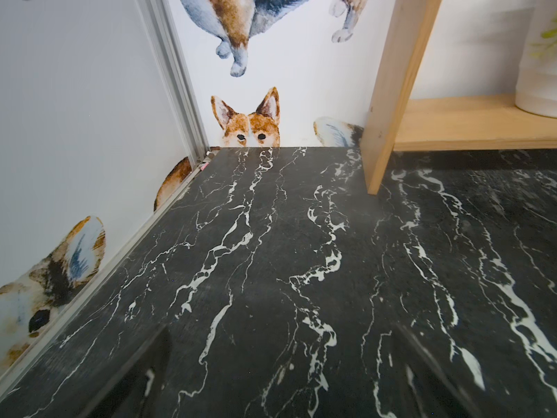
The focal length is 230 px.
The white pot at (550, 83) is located 15.3in from the end effector's fingertips.
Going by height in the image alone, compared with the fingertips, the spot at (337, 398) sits lower.
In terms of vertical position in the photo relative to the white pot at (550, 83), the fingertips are further down.
